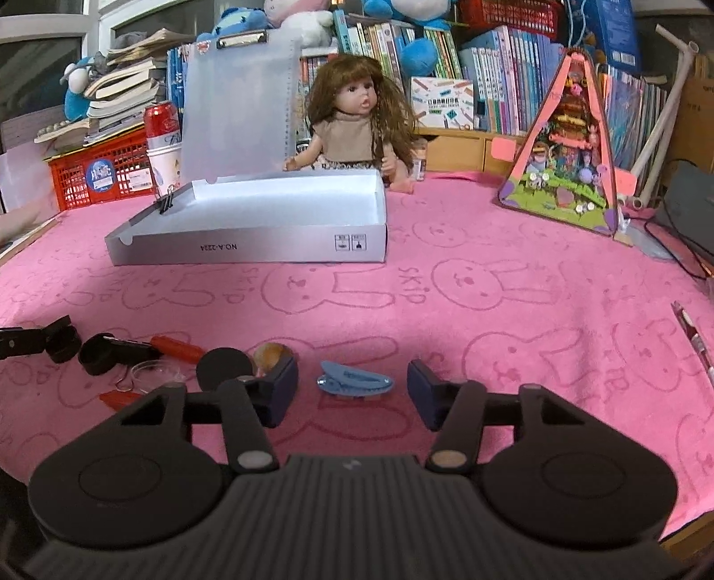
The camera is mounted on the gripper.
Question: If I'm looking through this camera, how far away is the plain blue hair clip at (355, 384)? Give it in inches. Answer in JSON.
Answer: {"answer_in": 6.4}

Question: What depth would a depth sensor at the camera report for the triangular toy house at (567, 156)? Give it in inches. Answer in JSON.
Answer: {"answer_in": 14.0}

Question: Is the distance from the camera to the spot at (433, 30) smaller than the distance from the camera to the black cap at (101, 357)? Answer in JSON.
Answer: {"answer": false}

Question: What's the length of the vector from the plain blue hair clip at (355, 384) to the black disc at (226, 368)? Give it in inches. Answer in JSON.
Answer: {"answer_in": 2.9}

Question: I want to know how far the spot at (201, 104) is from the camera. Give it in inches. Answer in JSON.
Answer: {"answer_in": 19.6}

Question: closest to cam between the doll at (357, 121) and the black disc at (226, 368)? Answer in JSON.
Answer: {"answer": "black disc"}

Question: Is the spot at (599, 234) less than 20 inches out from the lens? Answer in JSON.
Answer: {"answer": true}

